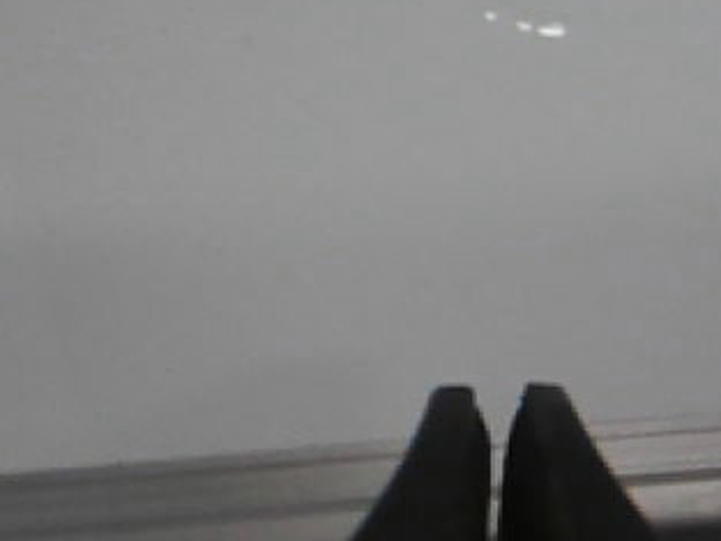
Input: Give the depth of pixel (245, 148) relative to the camera. Tell me briefly.
Output: By my estimate, pixel (245, 148) is 0.206 m from the camera.
Input: pixel (33, 454) vs pixel (434, 466), which is further away
Use a full sentence.
Output: Of the two, pixel (33, 454) and pixel (434, 466), the farther is pixel (33, 454).
Input: What distance separates pixel (680, 496) from the camera? Tell me briefly.
Output: The picture puts pixel (680, 496) at a depth of 0.151 m.
Input: How much distance separates the camera from pixel (44, 17)? Tell me briefly.
Output: Measured from the camera, pixel (44, 17) is 0.210 m away.
Input: How far is pixel (680, 496) from pixel (44, 17)? Use a full sentence.
Output: Measured point to point, pixel (680, 496) and pixel (44, 17) are 0.138 m apart.
Input: Is pixel (316, 196) out past 0.41 m from the camera?
Output: no
